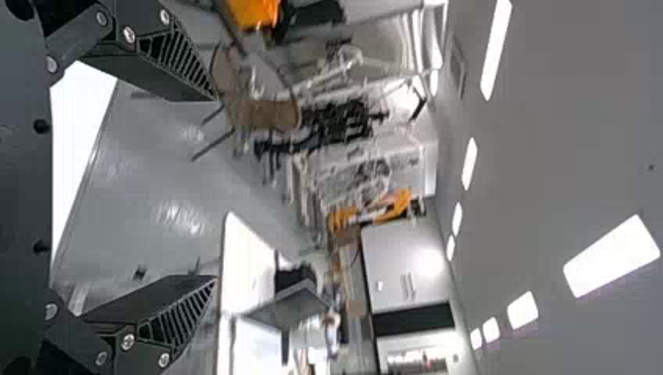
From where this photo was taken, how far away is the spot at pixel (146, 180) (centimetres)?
The camera is 183.2 cm from the spot at pixel (146, 180).
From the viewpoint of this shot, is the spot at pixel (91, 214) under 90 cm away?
No.
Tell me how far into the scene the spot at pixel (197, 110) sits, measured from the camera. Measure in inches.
Maybe 98.9 in.
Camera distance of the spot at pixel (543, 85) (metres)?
Somewhere near 3.105 m.
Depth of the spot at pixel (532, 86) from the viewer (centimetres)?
That's 327.8 cm.
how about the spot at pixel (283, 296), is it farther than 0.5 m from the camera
Yes.
